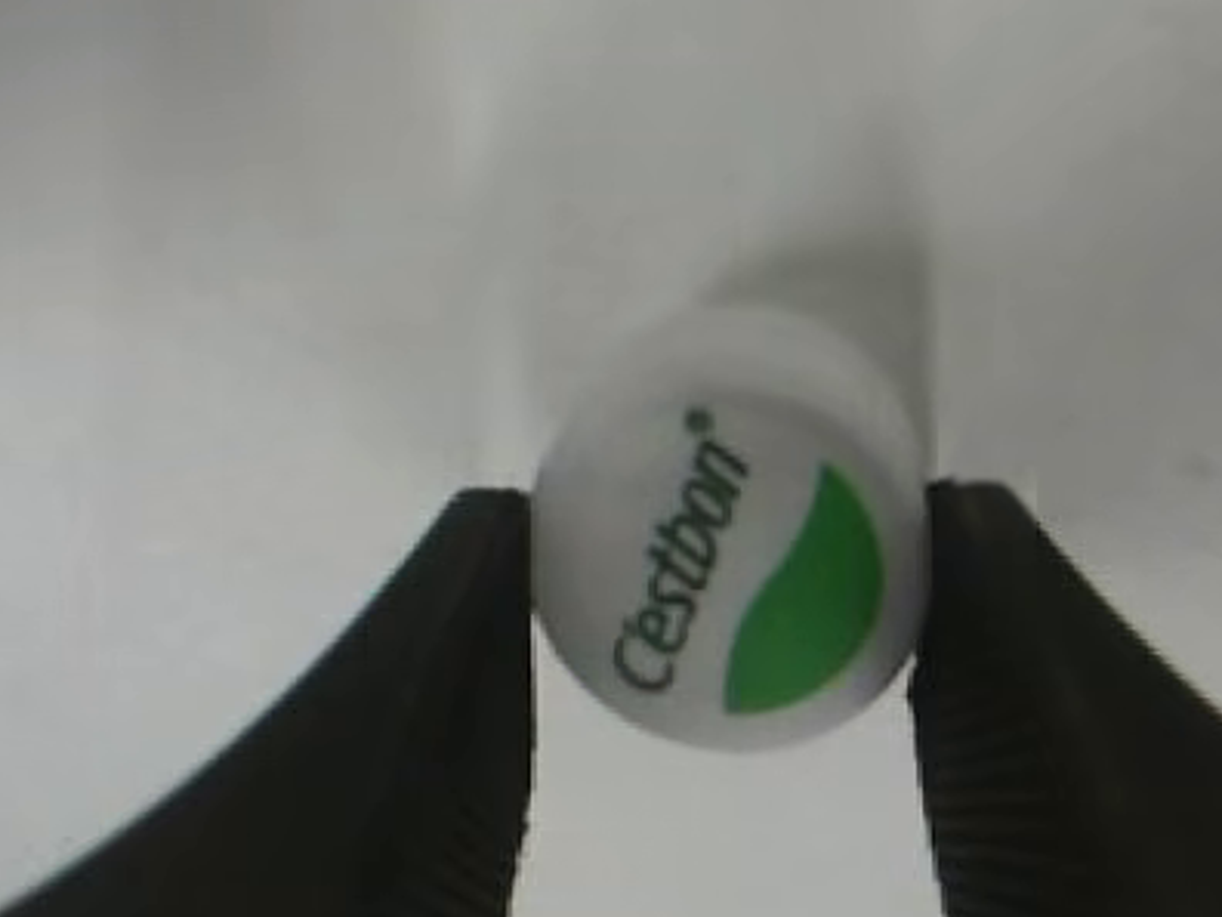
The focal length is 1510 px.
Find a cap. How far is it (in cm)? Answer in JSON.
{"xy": [729, 563], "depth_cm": 11.3}
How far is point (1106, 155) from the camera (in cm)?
11.3
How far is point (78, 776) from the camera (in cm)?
13.7
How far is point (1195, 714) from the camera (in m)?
0.085
